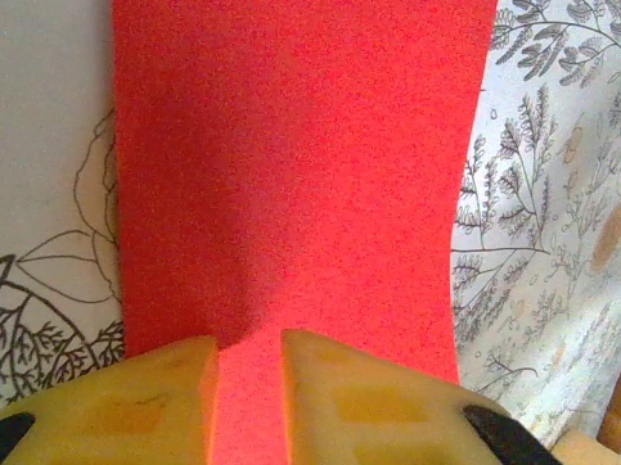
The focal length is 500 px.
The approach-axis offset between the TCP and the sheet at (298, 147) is 1.1 centimetres.
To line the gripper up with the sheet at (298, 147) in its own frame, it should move 0.9 centimetres to the right and 3.8 centimetres up.
